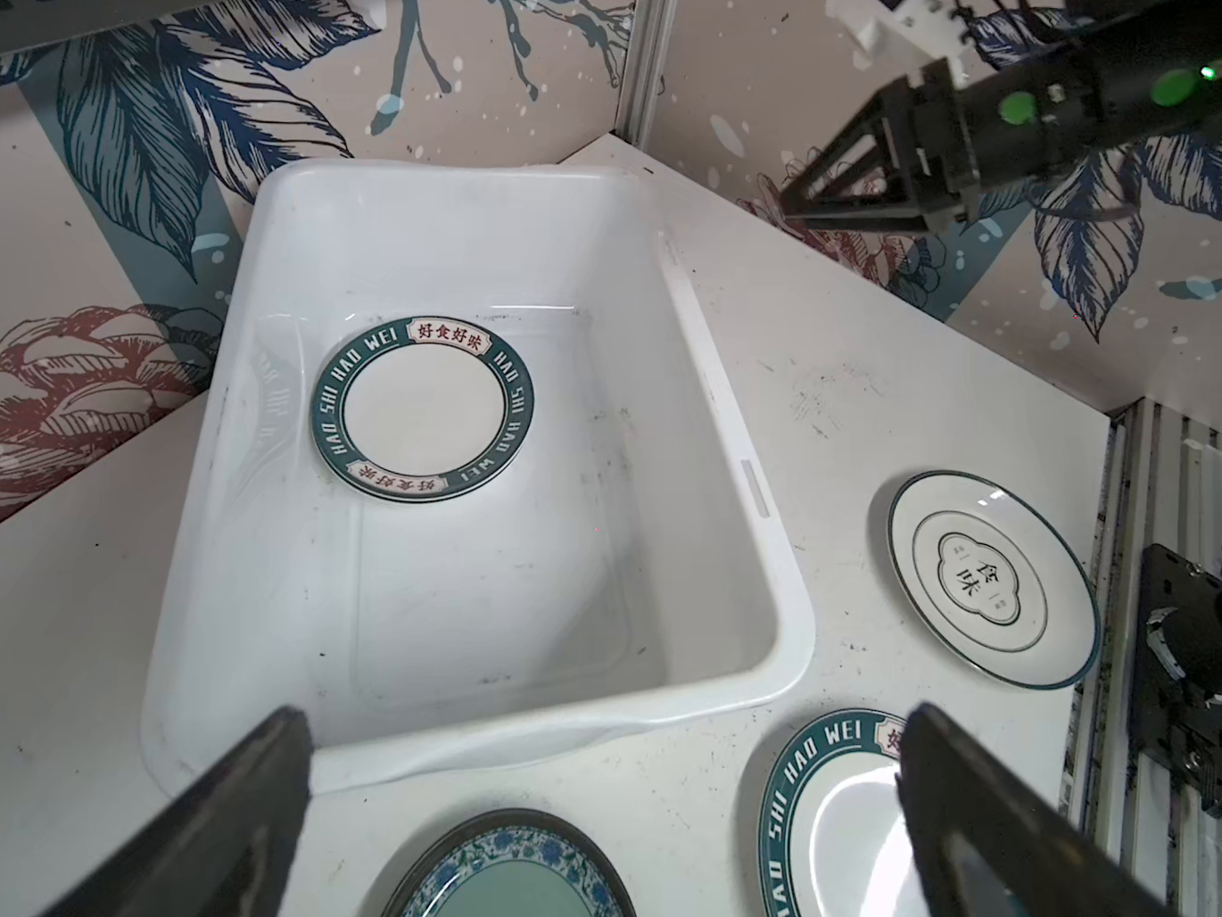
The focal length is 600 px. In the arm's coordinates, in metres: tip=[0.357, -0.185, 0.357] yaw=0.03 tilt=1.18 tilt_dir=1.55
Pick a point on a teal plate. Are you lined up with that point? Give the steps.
Teal plate: at (514, 874)
Going straight down, the gripper lands at: (524, 892)
Error right in the picture ~ -0.007 m
Error up in the picture ~ 0.007 m
Picture right, in the arm's axes = (cos(yaw), sin(yaw)) = (cos(0.03), sin(0.03)) = (1.000, 0.030)
Picture up, in the arm's axes = (-sin(yaw), cos(yaw)) = (-0.030, 1.000)
Move = error right * picture right + error up * picture up = -0.007 * (1.000, 0.030) + 0.007 * (-0.030, 1.000) = (-0.007, 0.007) m
New position = tip + move = (0.357, -0.185) + (-0.007, 0.007) = (0.350, -0.178) m
Length of the move = sqrt((-0.007)**2 + 0.007**2) = 0.010 m
Lined up (within 0.02 m)? 0.010 < 0.02, so yes
